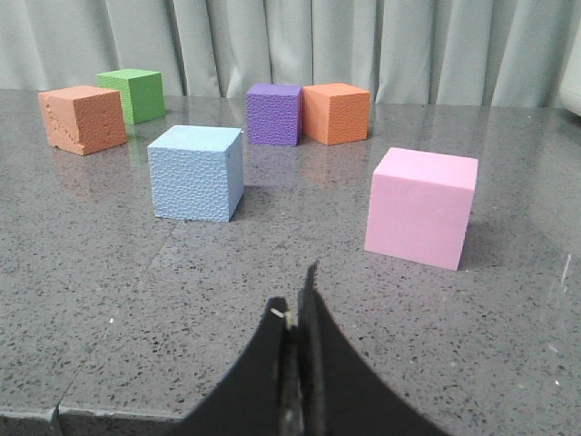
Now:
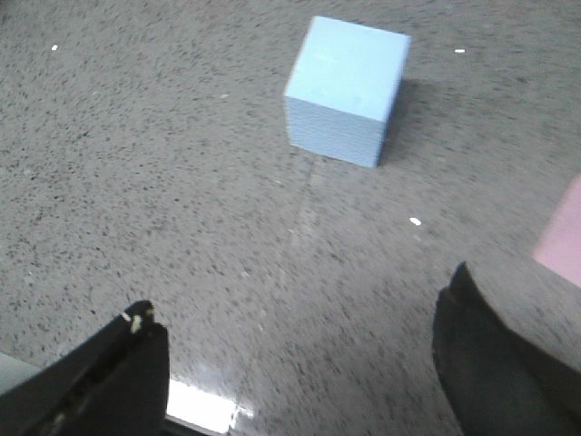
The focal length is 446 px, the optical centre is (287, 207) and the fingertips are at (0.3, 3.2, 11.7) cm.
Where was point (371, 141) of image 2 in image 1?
[221, 183]
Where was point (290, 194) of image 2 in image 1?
[152, 240]
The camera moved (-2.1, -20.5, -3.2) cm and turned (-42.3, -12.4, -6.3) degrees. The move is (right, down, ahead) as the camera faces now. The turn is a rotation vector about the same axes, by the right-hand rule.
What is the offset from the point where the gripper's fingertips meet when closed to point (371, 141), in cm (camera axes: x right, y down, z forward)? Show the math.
Match in image 1: (221, 183)
Lens distortion: small
Without the rotation = (221, 183) rotated by (42.3, 12.4, 6.3) degrees = (345, -248)
Parallax in y = -248 - 141 = -389 px
Pixels from centre = -248 - 207 = -455 px
Depth = (focal length × move down - pixels from centre × move ahead) / parallax = (446 × (-20.5) - (-455) × (-3.2)) / (-389) = (-9143 - 1456) / (-389) = -10599 / (-389) = 27.2 cm
Right of the camera = (x - centre x) × depth / focal length = (371 - 287) × 27.2 / 446 = 5.1 cm
Down from the camera = (y - centre y) × depth / focal length = (141 - 207) × 27.2 / 446 = -4.0 cm
From the fingertips = (right, down, depth) - fingertips = (5.1, -4.0, 27.2) - (0.3, 3.2, 11.7) = (4.8, -7.2, 15.5) cm
If I closed now, would that point be between the fingertips? no
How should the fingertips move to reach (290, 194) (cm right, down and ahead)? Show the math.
Match in image 1: (152, 240)
Lens distortion: small
Without the rotation = (152, 240) rotated by (42.3, 12.4, 6.3) degrees = (253, -150)
Parallax in y = -150 - 194 = -344 px
Pixels from centre = -150 - 207 = -357 px
Depth = (focal length × move down - pixels from centre × move ahead) / parallax = (446 × (-20.5) - (-357) × (-3.2)) / (-344) = (-9143 - 1142.4) / (-344) = -10285.4 / (-344) = 29.9 cm
Right of the camera = (x - centre x) × depth / focal length = (290 - 287) × 29.9 / 446 = 0.2 cm
Down from the camera = (y - centre y) × depth / focal length = (194 - 207) × 29.9 / 446 = -0.9 cm
From the fingertips = (right, down, depth) - fingertips = (0.2, -0.9, 29.9) - (0.3, 3.2, 11.7) = (-0.1, -4.1, 18.2) cm
If I closed now, would that point be between the fingertips? no
